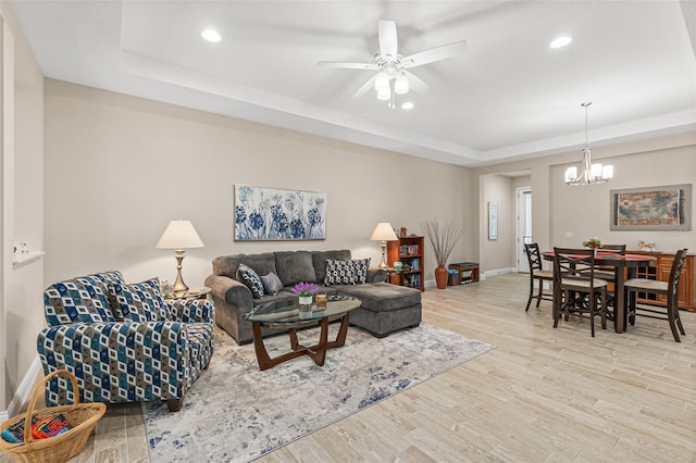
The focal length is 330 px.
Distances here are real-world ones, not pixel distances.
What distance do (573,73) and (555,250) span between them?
6.68ft

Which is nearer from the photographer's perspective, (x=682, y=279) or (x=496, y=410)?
(x=496, y=410)

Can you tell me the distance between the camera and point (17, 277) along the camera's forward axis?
7.94 feet

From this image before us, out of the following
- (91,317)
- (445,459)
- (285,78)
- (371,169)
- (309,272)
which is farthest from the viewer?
(371,169)

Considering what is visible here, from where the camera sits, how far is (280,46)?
3.08 meters

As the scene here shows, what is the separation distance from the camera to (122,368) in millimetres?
2113

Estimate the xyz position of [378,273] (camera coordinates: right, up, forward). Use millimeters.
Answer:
(466, -629, 4969)

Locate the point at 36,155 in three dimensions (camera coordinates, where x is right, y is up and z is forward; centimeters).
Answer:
(-288, 70, 306)

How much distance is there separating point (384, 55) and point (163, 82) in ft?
7.49

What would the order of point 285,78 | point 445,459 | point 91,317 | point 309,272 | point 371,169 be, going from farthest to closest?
1. point 371,169
2. point 309,272
3. point 285,78
4. point 91,317
5. point 445,459

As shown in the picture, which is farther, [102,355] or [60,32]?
[60,32]

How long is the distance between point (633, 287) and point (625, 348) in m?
0.85

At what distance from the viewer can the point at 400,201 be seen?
653 centimetres

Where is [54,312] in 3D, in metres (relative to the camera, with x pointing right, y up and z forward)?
(-1.89, -0.52, 2.13)

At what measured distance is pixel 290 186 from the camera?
4.97 metres

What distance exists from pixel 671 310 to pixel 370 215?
4.11 m

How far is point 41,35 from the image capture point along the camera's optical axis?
2.56 m

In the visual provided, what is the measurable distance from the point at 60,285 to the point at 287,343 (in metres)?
2.04

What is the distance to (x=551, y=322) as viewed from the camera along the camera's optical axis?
14.2ft

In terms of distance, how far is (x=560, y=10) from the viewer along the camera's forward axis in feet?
8.39

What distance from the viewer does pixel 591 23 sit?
8.91ft

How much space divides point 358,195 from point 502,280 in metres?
4.37

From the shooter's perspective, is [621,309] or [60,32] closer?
[60,32]
